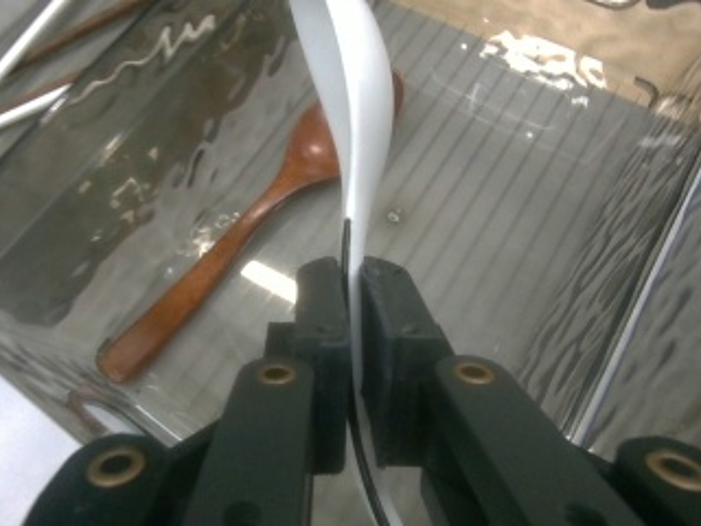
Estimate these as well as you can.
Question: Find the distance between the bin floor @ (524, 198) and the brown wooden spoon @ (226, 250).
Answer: 5.3 in

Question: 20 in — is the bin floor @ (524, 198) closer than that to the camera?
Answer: yes

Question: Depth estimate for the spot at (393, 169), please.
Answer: 8.9 in

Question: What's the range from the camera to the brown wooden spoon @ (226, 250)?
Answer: 8.0 in

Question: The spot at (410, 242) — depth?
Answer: 8.4 in

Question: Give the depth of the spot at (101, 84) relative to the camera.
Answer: 6.2 in

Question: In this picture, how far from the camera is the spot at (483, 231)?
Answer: 8.5 in

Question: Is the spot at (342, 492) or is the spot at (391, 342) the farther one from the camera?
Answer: the spot at (342, 492)

